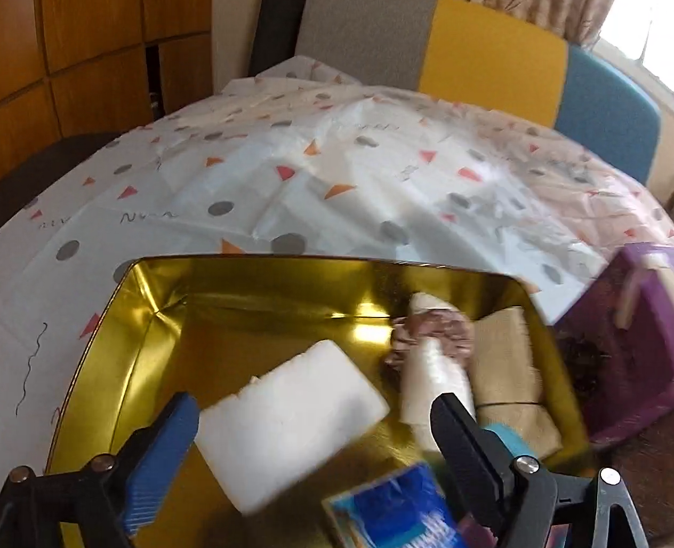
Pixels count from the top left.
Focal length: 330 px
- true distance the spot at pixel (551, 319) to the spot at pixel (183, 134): 0.592m
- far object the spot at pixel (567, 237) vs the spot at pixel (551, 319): the spot at pixel (567, 237)
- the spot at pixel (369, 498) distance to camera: 0.125m
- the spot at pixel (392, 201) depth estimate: 0.337m
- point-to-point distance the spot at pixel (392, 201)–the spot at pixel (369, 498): 0.281m
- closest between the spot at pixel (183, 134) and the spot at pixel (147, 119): the spot at pixel (183, 134)
